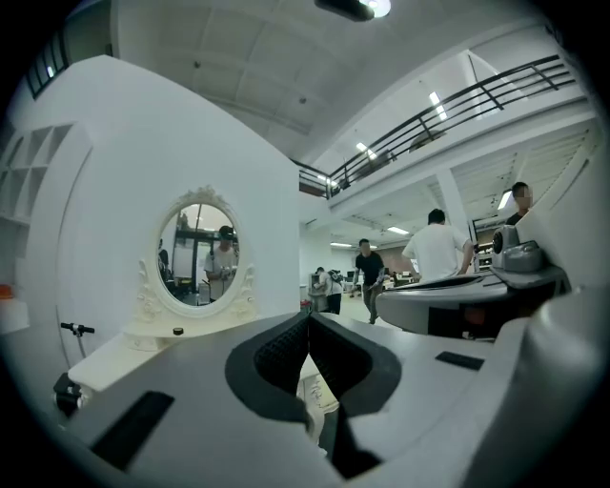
- Looking at this photo, what's the depth of the spot at pixel [372, 205]?
- 9.4 ft
- What depth does the camera see the spot at pixel [229, 127] at?
- 2.7 ft
- Find the depth of the spot at pixel [352, 112].
- 9.5 ft
- Quick check: how far is the spot at pixel [229, 127] from the spot at pixel [387, 124]?
- 13.8 ft
- How far off is the spot at pixel [371, 217] from whoever took this picture?
- 12.6 ft
- I need to know which of the spot at pixel [311, 108] and the spot at pixel [293, 124] is farther from the camera.
- the spot at pixel [293, 124]
- Is the separation between the spot at pixel [387, 124] and the camera under 4 ft? Write 1 for yes and 0 for no.
- 0
- Based on this photo, what's the distance between the spot at pixel [372, 205] and the spot at pixel [293, 124]?
- 11.4 ft
